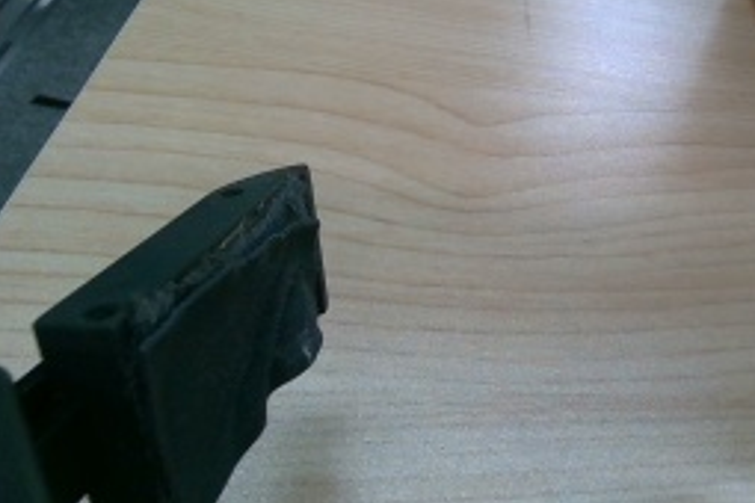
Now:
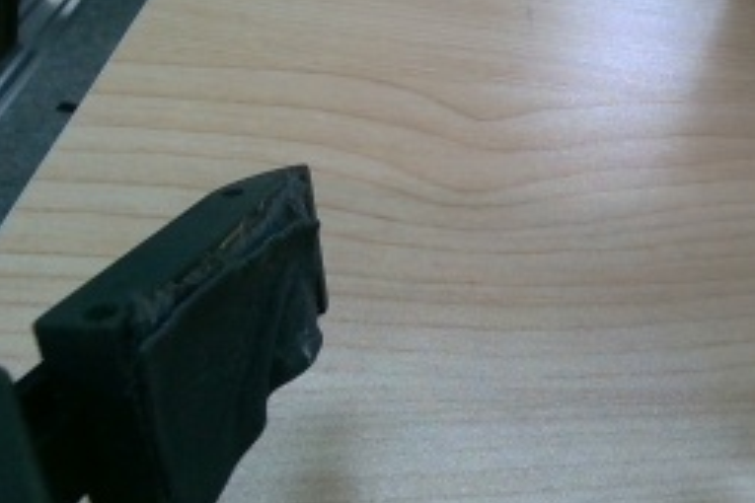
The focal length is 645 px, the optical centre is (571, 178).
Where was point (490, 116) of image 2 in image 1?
[488, 121]
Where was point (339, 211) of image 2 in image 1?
[337, 213]
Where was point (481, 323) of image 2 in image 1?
[480, 327]
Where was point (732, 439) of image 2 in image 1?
[727, 444]
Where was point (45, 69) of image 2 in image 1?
[21, 62]
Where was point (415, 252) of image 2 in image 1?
[415, 256]
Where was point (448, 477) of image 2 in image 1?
[448, 481]
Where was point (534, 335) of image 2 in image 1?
[532, 340]
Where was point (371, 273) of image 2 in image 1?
[370, 276]
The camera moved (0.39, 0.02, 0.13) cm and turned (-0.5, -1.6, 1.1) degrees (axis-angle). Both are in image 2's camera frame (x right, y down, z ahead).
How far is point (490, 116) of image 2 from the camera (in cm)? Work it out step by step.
In image 1: (488, 121)
Lens distortion: small
Corrected for the turn = (488, 121) rotated by (0.5, 1.6, -1.1) degrees = (505, 117)
Parallax in x = 505 - 490 = 15 px
Pixels from centre = 505 - 571 = -66 px
Depth = (focal length * move right - pixels from centre * move ahead) / parallax = (645 * 0.39 - (-66) * 0.13) / 15 = (251.55 - (-8.58)) / 15 = 260.13 / 15 = 17.3 cm
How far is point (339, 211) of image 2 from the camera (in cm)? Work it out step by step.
In image 1: (337, 213)
Lens distortion: small
Corrected for the turn = (337, 213) rotated by (0.5, 1.6, -1.1) degrees = (358, 211)
Parallax in x = 358 - 339 = 19 px
Pixels from centre = 358 - 571 = -213 px
Depth = (focal length * move right - pixels from centre * move ahead) / parallax = (645 * 0.39 - (-213) * 0.13) / 19 = (251.55 - (-27.69)) / 19 = 279.24 / 19 = 14.7 cm
